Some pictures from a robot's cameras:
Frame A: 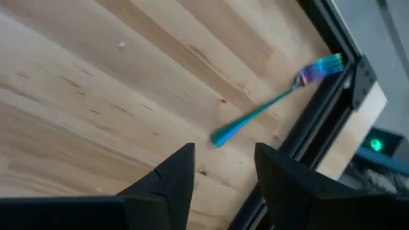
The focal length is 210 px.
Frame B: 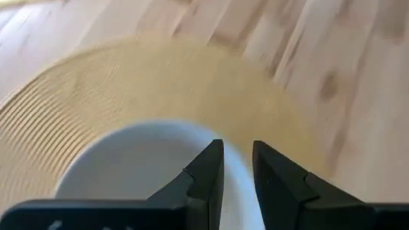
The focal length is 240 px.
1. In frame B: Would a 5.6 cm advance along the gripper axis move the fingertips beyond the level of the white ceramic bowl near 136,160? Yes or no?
No.
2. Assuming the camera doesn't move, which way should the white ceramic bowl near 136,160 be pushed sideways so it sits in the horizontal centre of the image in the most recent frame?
Right.
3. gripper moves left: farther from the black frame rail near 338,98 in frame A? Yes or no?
Yes.
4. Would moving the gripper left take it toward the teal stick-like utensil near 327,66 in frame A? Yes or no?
No.
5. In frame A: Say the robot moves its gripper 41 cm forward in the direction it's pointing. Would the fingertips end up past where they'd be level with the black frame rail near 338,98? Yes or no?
Yes.
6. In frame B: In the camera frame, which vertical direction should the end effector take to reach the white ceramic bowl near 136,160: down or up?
Down.
